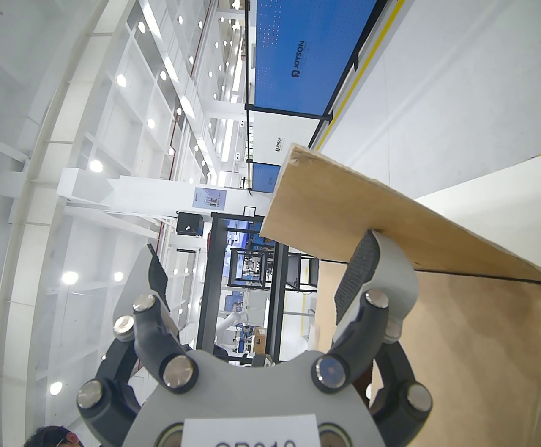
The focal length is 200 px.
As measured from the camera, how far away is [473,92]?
2.405 feet
